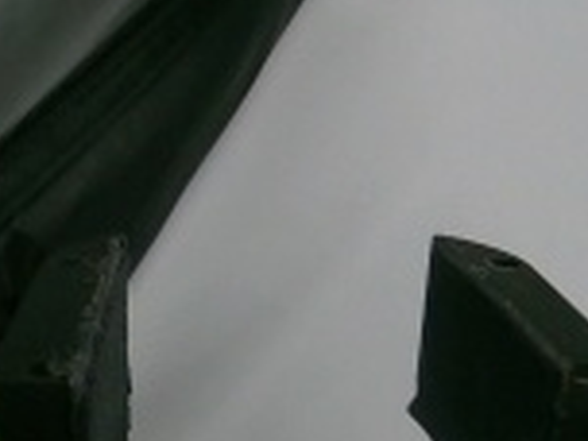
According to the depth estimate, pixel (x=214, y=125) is ten inches from the camera.
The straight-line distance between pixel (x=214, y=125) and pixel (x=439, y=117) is three inches.
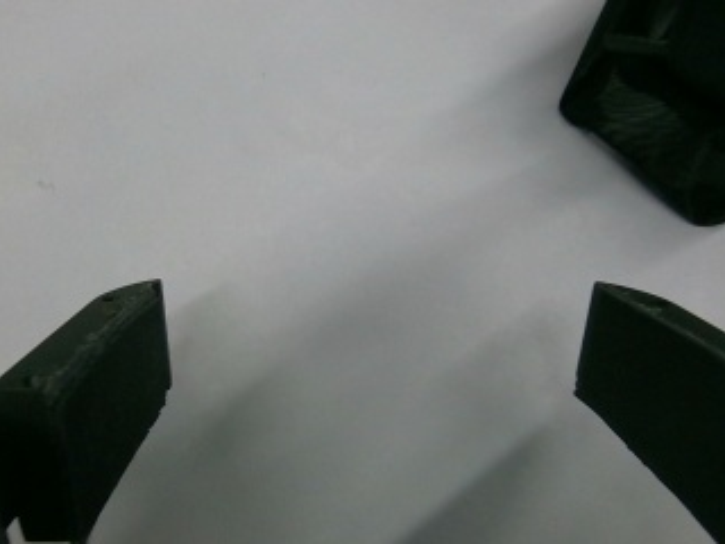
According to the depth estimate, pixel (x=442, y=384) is five inches from the camera.
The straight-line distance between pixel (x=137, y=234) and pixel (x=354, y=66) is four inches.
